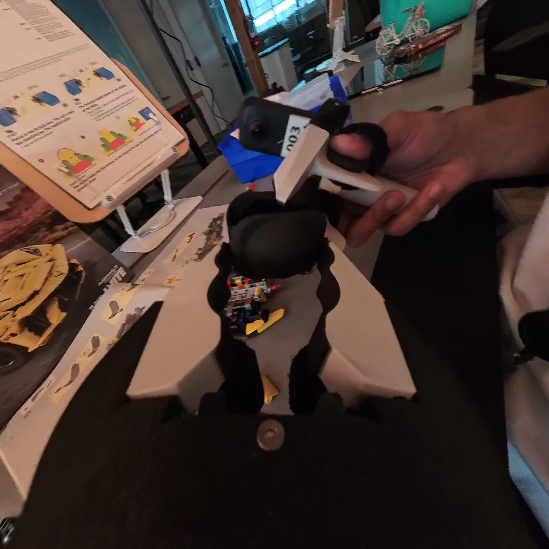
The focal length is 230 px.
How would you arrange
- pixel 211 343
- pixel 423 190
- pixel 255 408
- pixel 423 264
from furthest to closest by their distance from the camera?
pixel 423 264, pixel 255 408, pixel 423 190, pixel 211 343

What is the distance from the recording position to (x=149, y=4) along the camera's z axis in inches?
140.93

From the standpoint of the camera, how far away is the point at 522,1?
78.9 centimetres

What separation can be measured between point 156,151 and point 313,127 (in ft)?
1.69

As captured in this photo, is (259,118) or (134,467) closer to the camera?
(134,467)

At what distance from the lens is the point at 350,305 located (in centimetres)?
9.1

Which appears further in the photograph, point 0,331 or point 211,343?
point 0,331

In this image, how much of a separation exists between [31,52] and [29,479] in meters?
0.67

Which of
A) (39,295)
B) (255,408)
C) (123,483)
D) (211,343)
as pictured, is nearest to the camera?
(123,483)

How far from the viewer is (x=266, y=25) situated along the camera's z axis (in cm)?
487.2

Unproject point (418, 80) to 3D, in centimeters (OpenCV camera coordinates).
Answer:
(38.7, -52.2, 62.0)

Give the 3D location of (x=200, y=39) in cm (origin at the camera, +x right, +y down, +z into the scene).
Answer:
(-141.3, -447.8, 438.5)

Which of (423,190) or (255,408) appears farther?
(255,408)

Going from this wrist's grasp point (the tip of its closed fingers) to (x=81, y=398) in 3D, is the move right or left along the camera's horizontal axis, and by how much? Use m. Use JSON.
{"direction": "left", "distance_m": 0.050}

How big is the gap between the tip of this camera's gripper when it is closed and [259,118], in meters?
0.15

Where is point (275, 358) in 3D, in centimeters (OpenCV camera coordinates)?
(0.1, 8.8, 24.1)

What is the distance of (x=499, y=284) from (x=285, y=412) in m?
0.22

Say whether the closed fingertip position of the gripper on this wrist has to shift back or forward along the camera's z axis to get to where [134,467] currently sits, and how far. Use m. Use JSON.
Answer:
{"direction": "back", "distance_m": 0.108}

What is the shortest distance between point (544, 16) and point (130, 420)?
1.41 meters

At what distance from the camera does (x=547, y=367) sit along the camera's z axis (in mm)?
156

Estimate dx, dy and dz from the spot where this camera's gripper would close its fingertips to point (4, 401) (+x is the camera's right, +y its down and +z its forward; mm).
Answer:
(-386, 195, 176)

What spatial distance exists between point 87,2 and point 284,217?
5258 millimetres

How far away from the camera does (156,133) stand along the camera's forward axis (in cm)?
52.7

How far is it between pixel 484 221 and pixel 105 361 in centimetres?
32.2

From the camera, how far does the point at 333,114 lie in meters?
0.15

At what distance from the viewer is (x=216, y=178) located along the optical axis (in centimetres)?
71.6

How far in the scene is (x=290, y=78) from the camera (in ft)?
15.14
